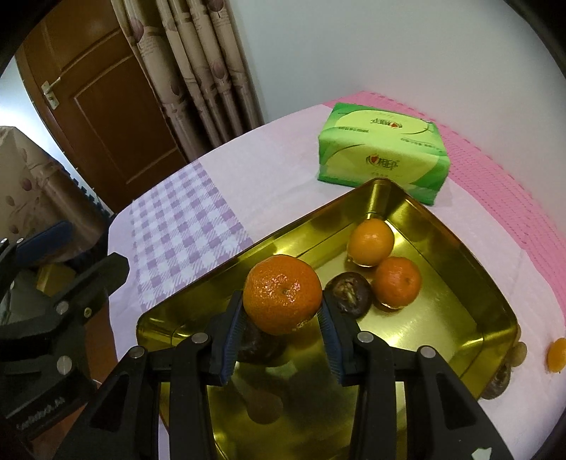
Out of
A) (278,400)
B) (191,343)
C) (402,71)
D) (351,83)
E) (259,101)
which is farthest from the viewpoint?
(259,101)

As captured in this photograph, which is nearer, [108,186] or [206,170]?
[206,170]

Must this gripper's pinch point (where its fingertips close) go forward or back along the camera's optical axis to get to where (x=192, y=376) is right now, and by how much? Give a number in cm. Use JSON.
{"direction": "back", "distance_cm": 7.3}

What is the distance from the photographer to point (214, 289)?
0.516ft

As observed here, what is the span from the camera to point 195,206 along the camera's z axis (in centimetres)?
25.7

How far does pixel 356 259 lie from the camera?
0.164 m

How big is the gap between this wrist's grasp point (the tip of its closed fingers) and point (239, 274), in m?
0.047

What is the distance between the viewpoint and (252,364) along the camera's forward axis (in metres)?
0.149

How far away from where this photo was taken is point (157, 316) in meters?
0.143

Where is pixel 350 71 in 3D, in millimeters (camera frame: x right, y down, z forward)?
(164, -403, 387)

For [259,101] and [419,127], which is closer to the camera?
[419,127]

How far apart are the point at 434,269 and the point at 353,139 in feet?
0.460

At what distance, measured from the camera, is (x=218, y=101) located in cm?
82.4

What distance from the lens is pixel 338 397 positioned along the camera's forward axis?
0.409ft

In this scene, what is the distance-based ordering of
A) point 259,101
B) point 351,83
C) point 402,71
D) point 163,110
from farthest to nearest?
point 259,101
point 163,110
point 351,83
point 402,71

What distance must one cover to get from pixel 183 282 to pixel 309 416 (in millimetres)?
167

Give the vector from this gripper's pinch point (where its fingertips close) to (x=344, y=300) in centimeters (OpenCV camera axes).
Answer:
(4.2, 0.6, 1.5)

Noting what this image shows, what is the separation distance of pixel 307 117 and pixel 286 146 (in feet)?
0.324

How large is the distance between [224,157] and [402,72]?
1.248ft

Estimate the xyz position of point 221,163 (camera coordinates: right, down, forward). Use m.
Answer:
(-0.087, -0.112, 0.297)

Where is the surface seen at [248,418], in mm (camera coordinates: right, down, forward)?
(-25, 137, 125)

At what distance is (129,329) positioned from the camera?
0.180m

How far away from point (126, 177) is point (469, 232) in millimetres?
1377

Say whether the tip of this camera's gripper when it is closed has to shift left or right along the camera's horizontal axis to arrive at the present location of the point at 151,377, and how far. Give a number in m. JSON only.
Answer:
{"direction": "left", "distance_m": 0.050}

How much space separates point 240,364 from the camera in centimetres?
15.1

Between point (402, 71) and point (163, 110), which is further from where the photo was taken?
point (163, 110)
